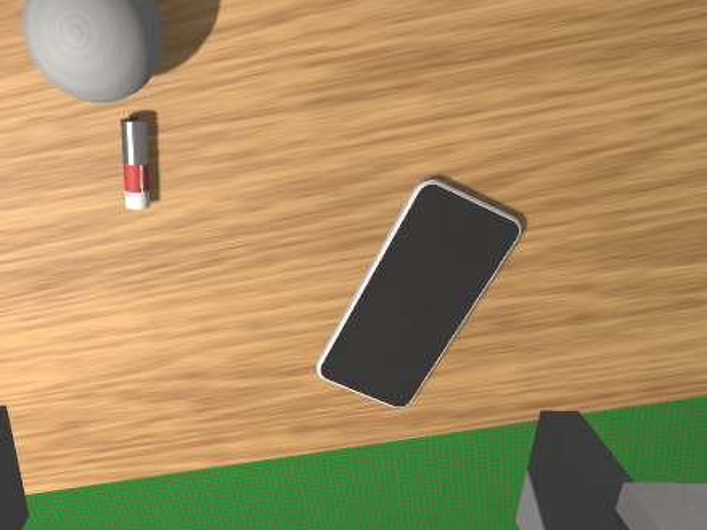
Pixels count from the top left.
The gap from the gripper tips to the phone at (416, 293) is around 11.8 inches.
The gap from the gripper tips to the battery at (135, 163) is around 11.0 inches.
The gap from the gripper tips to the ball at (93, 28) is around 9.4 inches.
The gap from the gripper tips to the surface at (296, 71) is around 11.2 inches.
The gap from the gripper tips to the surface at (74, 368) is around 13.6 inches.
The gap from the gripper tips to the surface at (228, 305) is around 11.8 inches.
